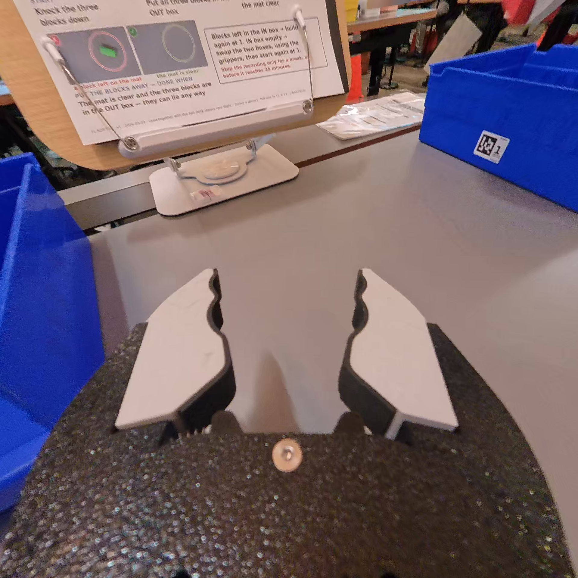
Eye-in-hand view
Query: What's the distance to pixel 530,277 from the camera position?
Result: 22.7cm
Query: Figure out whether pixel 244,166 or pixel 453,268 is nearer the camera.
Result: Pixel 453,268
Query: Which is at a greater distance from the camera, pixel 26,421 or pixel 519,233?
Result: Pixel 519,233
